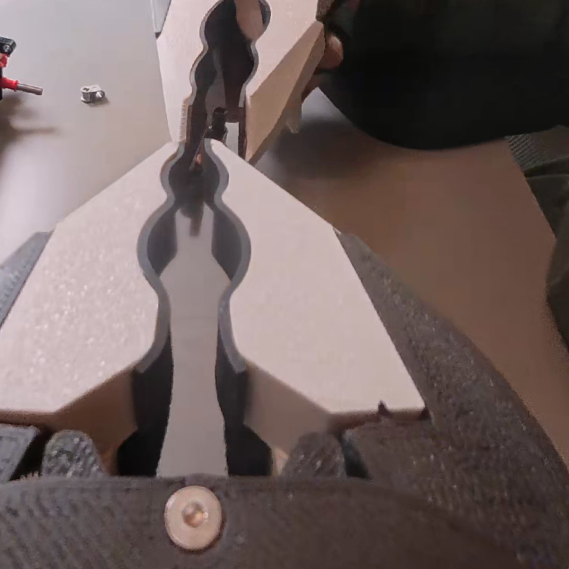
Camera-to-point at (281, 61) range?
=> About 16.7 centimetres
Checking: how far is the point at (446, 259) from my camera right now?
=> About 27.4 centimetres
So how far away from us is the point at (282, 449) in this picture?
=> About 8.1 centimetres
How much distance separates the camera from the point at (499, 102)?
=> About 34.3 centimetres
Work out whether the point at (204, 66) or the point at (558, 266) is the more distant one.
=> The point at (558, 266)
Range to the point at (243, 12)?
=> About 21.6 centimetres
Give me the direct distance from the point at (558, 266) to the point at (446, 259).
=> About 5.4 centimetres
